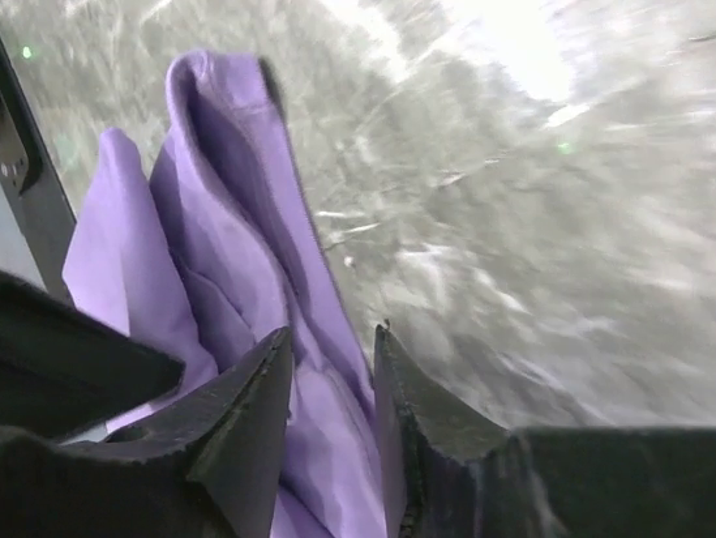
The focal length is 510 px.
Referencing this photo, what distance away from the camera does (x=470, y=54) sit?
142 mm

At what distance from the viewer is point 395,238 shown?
0.582 ft

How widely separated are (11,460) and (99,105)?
0.32 metres

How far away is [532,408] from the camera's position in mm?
159

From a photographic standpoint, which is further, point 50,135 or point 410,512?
point 50,135

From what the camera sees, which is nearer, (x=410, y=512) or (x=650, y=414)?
(x=410, y=512)

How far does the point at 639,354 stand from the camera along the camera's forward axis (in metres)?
0.13

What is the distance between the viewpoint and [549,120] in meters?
0.13

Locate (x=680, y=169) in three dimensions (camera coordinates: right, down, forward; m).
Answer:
(0.072, -0.022, 0.116)

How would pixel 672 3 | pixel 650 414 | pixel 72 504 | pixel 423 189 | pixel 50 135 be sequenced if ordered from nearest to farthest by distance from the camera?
1. pixel 72 504
2. pixel 672 3
3. pixel 650 414
4. pixel 423 189
5. pixel 50 135

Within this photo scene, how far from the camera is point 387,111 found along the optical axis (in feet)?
0.54

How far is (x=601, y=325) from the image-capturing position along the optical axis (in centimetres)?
13.7

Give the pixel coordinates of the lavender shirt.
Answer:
(228, 240)

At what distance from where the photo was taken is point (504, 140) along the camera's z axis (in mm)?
142

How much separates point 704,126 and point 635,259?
0.03m

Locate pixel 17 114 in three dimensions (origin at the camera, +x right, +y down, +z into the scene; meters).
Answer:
(-0.264, -0.120, 0.391)

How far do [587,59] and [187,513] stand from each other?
12.5 centimetres

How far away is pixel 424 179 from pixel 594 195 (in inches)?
2.03
